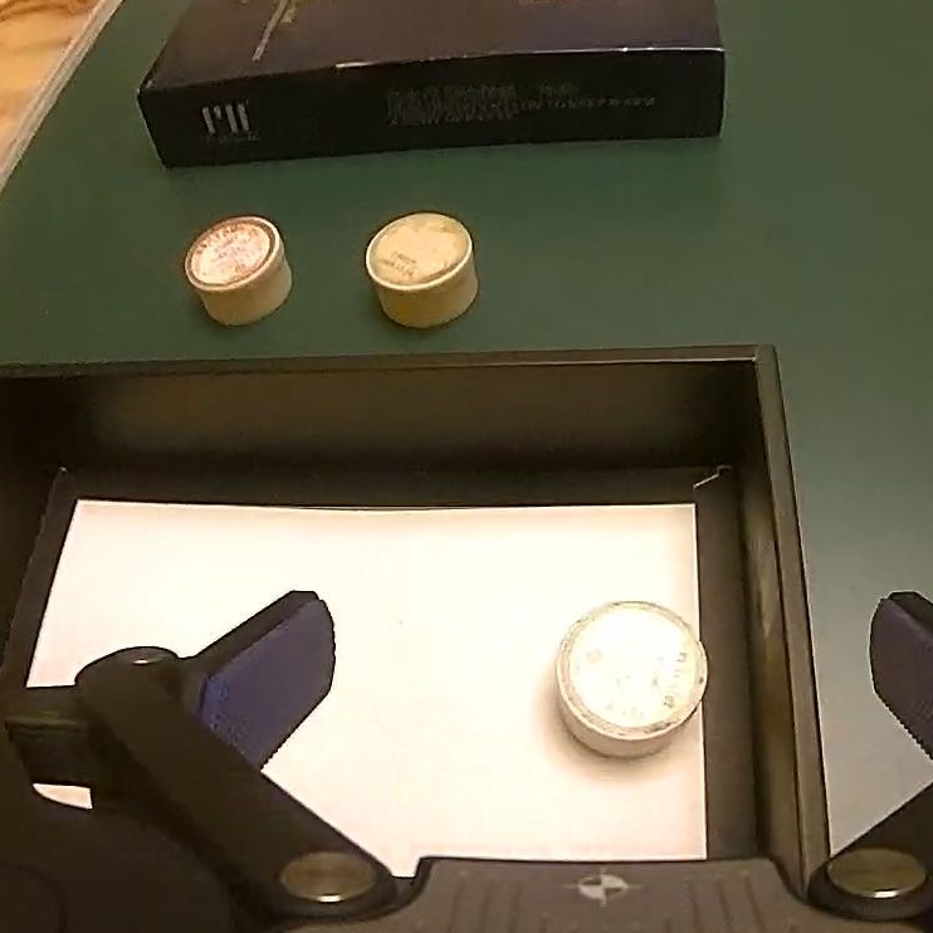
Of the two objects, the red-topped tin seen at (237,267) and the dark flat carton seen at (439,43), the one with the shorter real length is the red-topped tin.
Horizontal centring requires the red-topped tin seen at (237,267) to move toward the right.
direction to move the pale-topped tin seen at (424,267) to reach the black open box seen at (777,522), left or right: right
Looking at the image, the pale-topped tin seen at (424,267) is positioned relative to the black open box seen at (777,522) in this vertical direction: up.
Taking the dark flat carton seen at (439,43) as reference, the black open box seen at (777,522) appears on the right side in the photo.
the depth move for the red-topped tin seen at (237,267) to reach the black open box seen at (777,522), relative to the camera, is closer
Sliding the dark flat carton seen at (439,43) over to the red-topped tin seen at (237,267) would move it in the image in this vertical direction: down.
